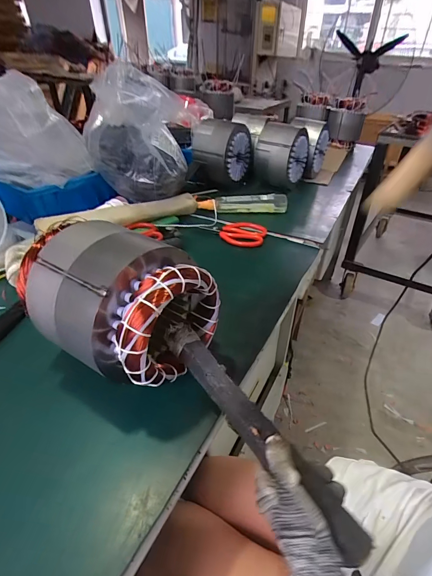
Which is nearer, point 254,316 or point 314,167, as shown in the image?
point 254,316

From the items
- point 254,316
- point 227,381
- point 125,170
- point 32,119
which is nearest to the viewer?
point 227,381

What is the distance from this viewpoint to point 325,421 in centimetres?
111.2

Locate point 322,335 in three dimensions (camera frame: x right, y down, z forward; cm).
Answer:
(51.7, 23.4, 145.8)

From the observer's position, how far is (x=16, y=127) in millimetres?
617

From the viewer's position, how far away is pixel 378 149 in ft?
4.563

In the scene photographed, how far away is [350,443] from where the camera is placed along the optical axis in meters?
1.046

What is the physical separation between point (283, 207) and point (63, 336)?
2.036 feet

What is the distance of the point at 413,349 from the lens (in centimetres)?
135.1

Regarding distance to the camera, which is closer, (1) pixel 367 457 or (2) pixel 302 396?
(1) pixel 367 457

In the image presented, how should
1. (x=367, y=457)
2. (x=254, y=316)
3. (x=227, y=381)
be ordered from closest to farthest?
(x=227, y=381) → (x=254, y=316) → (x=367, y=457)

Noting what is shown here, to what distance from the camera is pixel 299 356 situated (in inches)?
53.14

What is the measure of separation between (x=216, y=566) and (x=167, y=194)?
0.676 meters

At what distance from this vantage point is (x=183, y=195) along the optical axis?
2.500 feet

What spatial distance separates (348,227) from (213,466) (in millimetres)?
1460

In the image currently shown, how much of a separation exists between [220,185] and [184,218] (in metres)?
0.258

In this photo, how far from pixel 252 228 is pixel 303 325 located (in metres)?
0.943

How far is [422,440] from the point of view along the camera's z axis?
103.3cm

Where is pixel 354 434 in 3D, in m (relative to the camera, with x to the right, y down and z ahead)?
(0.527, 0.556, 1.082)

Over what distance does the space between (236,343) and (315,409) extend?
899 mm

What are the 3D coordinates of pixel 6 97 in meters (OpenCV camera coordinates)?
(-0.350, -0.312, 0.626)

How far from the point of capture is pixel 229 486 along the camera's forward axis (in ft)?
1.558
